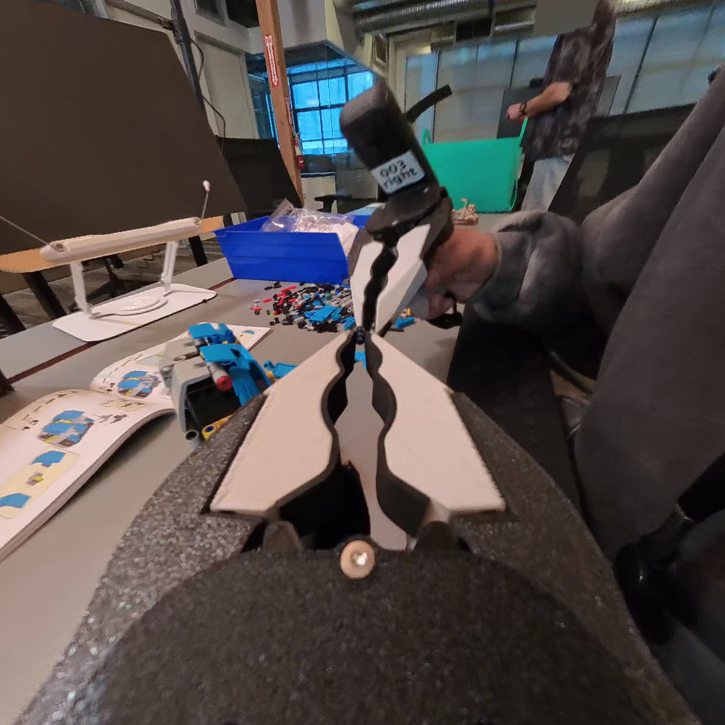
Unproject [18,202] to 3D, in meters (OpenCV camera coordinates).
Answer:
(-0.409, -0.190, 0.361)

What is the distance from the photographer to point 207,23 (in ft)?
13.06

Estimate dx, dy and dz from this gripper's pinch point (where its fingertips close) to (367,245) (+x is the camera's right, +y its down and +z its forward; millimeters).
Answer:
(4, -89, 117)

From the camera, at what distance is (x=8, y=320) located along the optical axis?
56.24 inches

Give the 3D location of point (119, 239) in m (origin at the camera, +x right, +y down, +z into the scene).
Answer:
(-0.338, -0.172, 0.423)

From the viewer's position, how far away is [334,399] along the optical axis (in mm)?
99

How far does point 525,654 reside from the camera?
0.137ft

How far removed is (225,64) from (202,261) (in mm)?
4060

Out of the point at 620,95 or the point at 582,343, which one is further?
the point at 620,95

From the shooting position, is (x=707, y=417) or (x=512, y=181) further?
(x=512, y=181)

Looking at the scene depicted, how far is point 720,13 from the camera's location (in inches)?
158.24

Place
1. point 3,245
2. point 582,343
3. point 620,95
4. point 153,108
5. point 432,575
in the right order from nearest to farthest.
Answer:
point 432,575 → point 582,343 → point 3,245 → point 153,108 → point 620,95

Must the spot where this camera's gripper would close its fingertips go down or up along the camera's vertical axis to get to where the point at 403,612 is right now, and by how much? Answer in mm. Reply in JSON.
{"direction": "down", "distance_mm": 52}

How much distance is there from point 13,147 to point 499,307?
59.5 centimetres

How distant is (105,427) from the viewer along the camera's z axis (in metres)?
0.27

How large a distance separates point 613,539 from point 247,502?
21.7cm

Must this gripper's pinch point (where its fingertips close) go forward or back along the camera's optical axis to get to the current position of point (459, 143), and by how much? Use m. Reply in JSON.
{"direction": "forward", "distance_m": 1.067}

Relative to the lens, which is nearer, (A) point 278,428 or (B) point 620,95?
(A) point 278,428

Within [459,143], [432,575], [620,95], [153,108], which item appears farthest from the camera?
[620,95]

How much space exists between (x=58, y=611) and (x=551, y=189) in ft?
8.63

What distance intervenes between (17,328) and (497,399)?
216.2 cm

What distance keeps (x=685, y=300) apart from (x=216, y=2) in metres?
6.49

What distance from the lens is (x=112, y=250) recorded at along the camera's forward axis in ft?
1.40

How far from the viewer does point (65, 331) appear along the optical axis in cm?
48.6

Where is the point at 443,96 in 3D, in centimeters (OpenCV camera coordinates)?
(38.8, -126.7, 145.1)

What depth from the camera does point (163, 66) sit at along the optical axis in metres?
0.50

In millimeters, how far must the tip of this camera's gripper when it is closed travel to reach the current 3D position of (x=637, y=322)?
169
